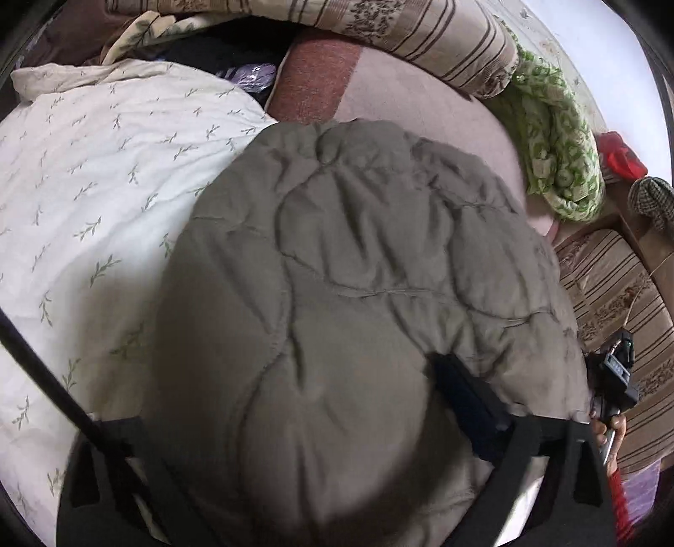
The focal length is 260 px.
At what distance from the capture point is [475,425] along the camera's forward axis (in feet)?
0.240

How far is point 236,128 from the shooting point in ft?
0.855

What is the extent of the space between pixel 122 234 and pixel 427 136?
42.4 centimetres

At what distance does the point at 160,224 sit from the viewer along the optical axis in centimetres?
16.0

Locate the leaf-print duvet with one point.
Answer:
(105, 189)

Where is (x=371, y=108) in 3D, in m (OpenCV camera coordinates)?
(0.054, -0.261, 0.324)

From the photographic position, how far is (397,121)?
33.8cm

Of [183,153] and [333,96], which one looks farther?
[333,96]

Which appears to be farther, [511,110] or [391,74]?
[511,110]

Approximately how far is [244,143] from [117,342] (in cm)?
23.7

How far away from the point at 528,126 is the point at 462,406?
61.3 cm

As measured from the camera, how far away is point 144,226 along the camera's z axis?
0.151 meters

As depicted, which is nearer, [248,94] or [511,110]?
[248,94]

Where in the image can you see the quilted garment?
[358,294]

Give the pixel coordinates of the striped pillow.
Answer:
[421, 38]

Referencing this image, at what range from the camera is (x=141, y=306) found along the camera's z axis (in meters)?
0.125

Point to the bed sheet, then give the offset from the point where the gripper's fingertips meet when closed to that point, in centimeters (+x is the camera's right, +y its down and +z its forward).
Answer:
[421,105], offset (13.8, -31.7, 19.8)

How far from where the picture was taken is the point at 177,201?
177mm

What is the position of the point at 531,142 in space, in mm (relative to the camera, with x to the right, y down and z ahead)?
(421, -299, 376)

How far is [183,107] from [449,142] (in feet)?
1.339

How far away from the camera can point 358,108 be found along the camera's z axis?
32.4cm
